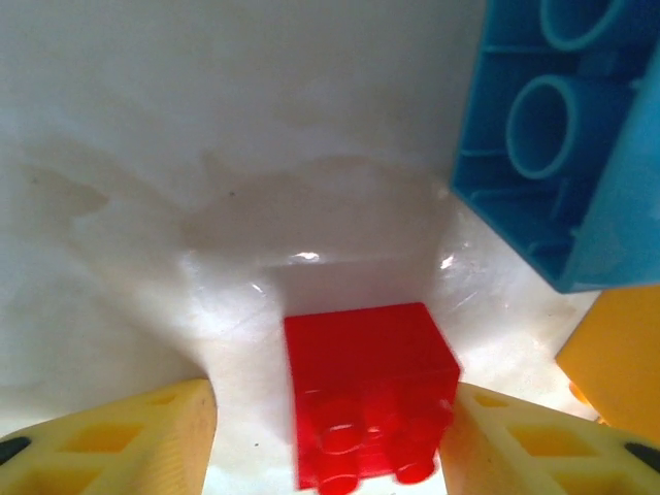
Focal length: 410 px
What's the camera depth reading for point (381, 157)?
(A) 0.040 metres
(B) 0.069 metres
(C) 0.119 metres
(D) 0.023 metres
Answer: (B) 0.069 metres
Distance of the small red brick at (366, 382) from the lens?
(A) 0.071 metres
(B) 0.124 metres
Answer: (A) 0.071 metres
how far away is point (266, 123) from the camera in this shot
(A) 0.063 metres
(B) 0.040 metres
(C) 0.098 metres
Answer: (A) 0.063 metres
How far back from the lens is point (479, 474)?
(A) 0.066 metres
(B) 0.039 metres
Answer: (A) 0.066 metres
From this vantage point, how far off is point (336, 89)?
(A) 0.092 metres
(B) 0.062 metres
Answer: (B) 0.062 metres
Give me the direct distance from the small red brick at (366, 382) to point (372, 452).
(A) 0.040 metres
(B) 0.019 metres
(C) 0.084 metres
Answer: (B) 0.019 metres
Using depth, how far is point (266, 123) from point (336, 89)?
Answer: 0.012 metres
